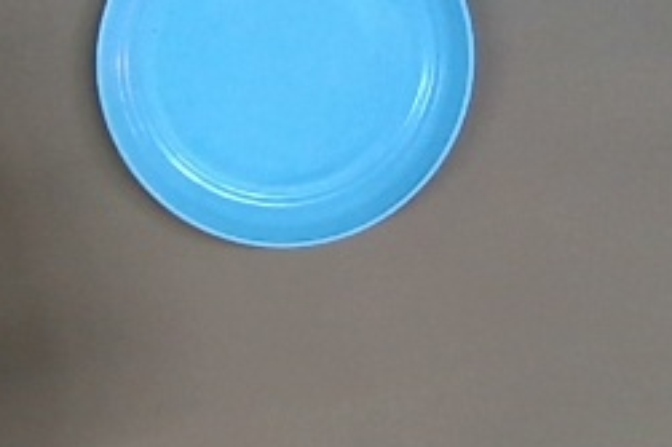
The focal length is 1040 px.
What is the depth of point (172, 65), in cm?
55.9
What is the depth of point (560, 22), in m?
0.568
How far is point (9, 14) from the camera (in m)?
0.561
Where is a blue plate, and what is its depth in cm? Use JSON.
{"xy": [285, 33], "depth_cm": 55.7}
